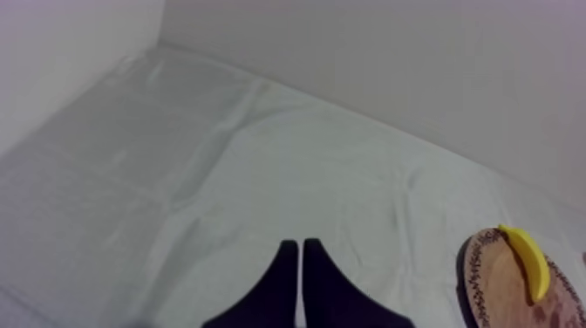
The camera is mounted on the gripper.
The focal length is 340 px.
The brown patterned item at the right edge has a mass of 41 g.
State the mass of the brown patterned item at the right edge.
Its mass is 41 g.
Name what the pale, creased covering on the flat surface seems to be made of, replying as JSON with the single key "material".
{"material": "fabric or thin plastic sheeting"}
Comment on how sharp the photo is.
The photo is rather soft and blurry, with little fine detail.
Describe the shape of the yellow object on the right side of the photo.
It is long and gently curved, like a crescent.
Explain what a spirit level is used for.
A spirit level is used to check whether a surface is perfectly horizontal or vertical.
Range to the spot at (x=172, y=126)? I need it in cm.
around 47.0 cm
